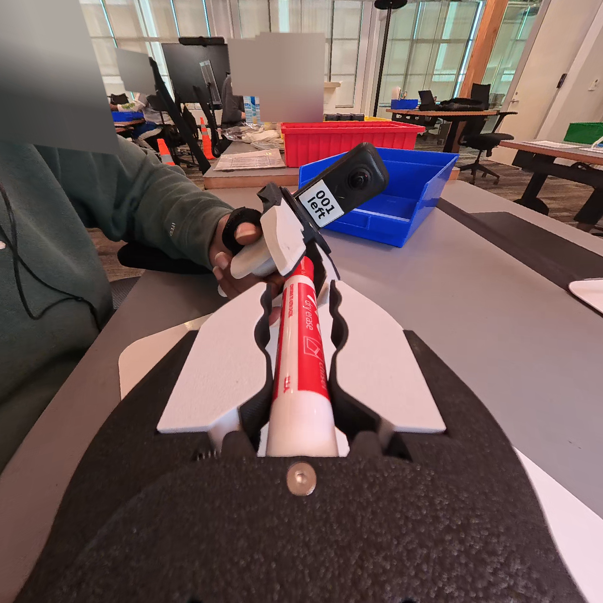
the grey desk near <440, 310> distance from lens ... 11.6 inches.
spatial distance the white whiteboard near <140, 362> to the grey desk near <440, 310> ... 12.6 inches.
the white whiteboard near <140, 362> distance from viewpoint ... 9.3 inches.
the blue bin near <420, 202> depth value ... 14.1 inches.
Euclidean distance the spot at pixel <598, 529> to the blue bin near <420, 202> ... 13.6 inches.
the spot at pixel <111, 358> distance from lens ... 9.5 inches.
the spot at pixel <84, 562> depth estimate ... 1.6 inches.
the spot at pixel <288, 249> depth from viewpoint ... 5.4 inches.
